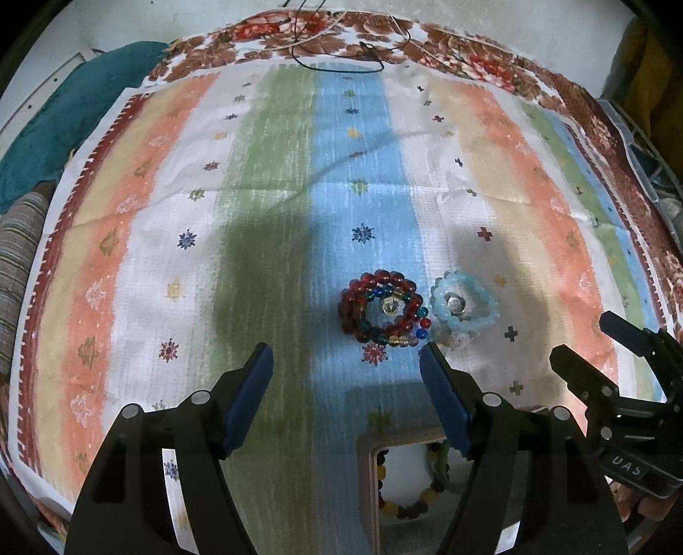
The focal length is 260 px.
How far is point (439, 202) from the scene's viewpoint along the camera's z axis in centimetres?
28.1

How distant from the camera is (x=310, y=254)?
246 mm

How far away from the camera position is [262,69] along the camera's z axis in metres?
0.400

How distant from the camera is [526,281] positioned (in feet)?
0.826

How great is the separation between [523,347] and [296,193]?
0.965ft

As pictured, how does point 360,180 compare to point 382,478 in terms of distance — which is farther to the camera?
point 360,180

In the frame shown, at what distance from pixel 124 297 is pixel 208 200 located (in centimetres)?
14.5

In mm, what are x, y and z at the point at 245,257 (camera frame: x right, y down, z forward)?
(-96, -23, 238)

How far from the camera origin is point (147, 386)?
0.574 feet

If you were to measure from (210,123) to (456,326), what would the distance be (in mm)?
441

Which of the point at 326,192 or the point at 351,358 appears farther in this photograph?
the point at 326,192

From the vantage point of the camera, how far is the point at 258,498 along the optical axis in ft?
0.487

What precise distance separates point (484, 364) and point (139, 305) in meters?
0.345

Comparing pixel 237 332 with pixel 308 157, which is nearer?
pixel 237 332

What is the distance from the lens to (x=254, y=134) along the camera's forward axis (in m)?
0.310

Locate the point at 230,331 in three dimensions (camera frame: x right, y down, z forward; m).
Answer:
(-0.100, 0.043, 0.208)

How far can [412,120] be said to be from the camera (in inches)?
13.68
